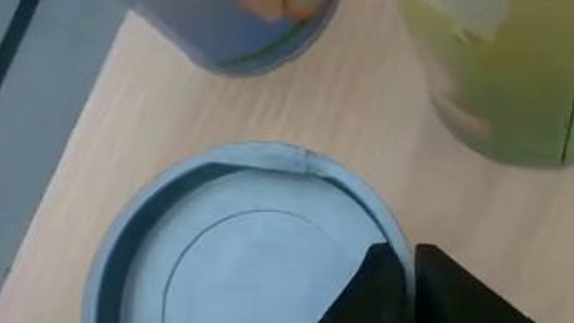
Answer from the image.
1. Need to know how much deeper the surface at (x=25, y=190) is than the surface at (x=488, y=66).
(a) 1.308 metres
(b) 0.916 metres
(a) 1.308 metres
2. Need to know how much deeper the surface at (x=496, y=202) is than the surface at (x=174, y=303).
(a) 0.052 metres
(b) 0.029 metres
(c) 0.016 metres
(b) 0.029 metres
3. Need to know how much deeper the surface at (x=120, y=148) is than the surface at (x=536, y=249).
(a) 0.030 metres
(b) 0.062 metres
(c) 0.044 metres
(b) 0.062 metres
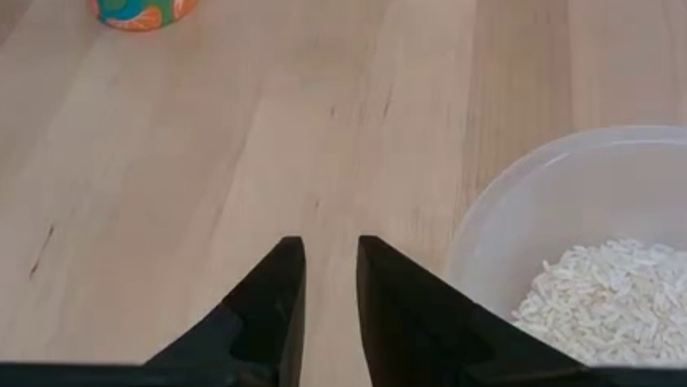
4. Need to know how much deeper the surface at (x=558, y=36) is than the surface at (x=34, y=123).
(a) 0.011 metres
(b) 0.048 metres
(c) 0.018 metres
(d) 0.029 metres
(b) 0.048 metres
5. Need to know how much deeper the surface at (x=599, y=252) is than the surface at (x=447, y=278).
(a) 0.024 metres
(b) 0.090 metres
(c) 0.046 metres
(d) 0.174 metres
(c) 0.046 metres
